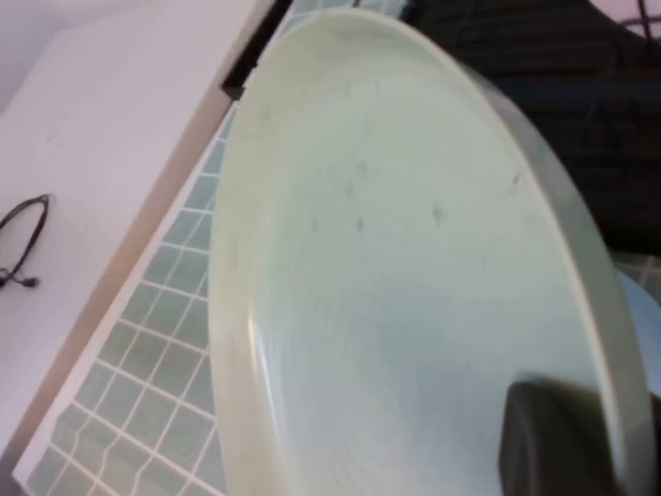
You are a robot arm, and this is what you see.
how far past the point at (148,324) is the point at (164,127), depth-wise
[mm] roughly 164 millimeters
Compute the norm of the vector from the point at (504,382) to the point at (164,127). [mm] roughly 654 millimeters
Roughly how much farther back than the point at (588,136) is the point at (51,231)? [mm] roughly 403 millimeters
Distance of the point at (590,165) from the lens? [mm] roughly 367 millimeters
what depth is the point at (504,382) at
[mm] roughly 142 millimeters
